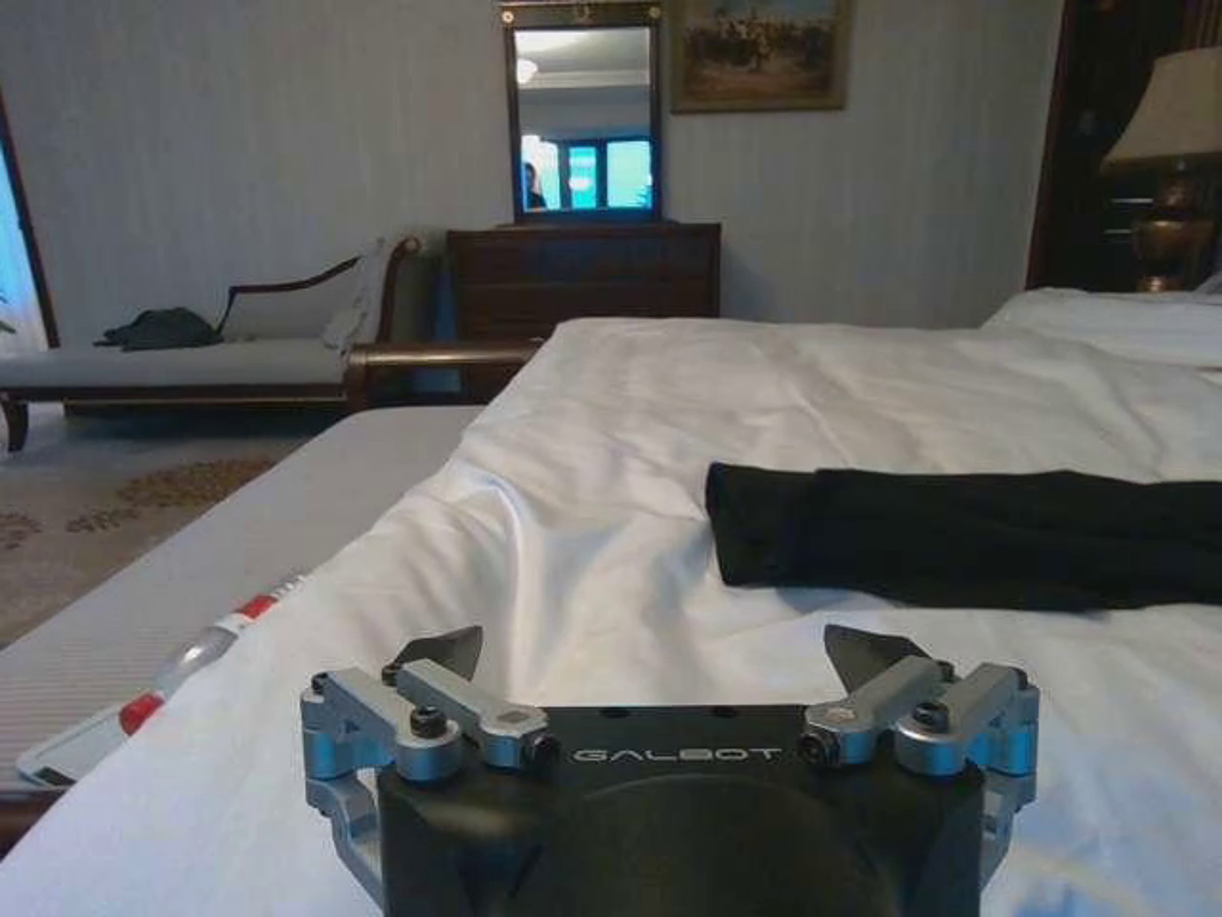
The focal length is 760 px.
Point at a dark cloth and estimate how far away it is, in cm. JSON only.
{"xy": [159, 329], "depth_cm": 338.0}
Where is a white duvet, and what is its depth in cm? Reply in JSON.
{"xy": [558, 533], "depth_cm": 53.4}
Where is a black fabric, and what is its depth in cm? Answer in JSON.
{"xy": [1058, 539], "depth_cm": 48.8}
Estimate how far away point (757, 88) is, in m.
3.395
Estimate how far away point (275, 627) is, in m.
0.372
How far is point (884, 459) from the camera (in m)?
0.701
